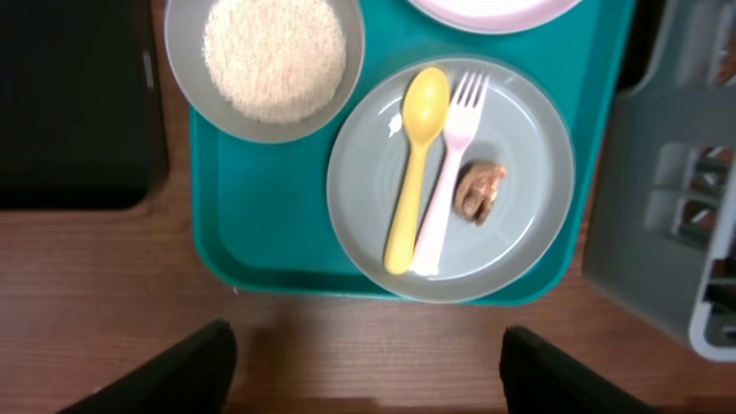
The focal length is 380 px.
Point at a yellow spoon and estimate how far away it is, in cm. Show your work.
Pixel: (428, 96)
Opposite edges: (402, 272), (431, 68)
Size in the image = √((431 - 402)² + (272 - 68)²) = 206 px
Physical size ≈ 15.8 cm
Distance = focal length × physical size / size in the image = 380 × 15.8 / 206 = 29.1 cm
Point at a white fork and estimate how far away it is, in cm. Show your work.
Pixel: (468, 98)
Opposite edges: (422, 275), (475, 74)
Size in the image = √((475 - 422)² + (275 - 74)²) = 208 px
Physical size ≈ 16.1 cm
Distance = focal length × physical size / size in the image = 380 × 16.1 / 208 = 29.4 cm
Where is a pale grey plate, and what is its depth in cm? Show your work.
Pixel: (491, 252)
Opposite edges: (328, 179), (573, 179)
Size in the image = 573 - 328 = 245 px
Physical size ≈ 18.7 cm
Distance = focal length × physical size / size in the image = 380 × 18.7 / 245 = 29.0 cm
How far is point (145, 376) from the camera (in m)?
0.064
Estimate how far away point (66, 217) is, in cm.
29.7
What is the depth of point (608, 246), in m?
0.294
